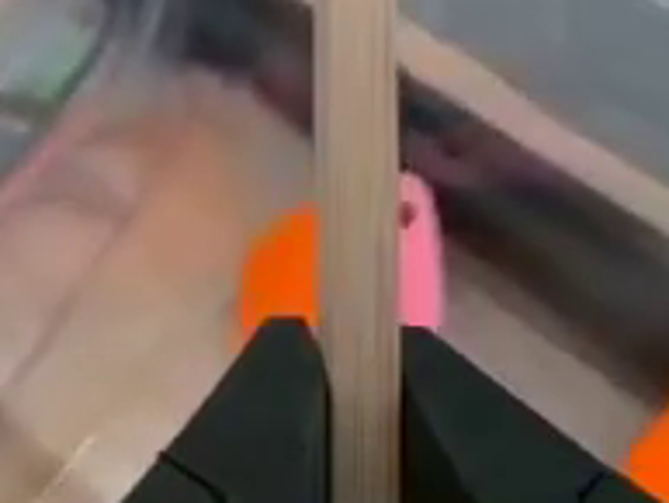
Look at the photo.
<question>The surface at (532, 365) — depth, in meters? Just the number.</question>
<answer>0.244</answer>
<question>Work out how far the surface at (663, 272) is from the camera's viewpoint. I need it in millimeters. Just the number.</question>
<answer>238</answer>
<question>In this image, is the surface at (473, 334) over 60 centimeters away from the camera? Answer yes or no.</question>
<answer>no</answer>
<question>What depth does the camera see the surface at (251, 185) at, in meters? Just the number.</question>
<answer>0.262</answer>
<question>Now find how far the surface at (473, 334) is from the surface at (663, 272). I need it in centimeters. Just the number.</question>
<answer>4.1</answer>
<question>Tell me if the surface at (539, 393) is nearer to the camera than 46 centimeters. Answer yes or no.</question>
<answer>yes</answer>
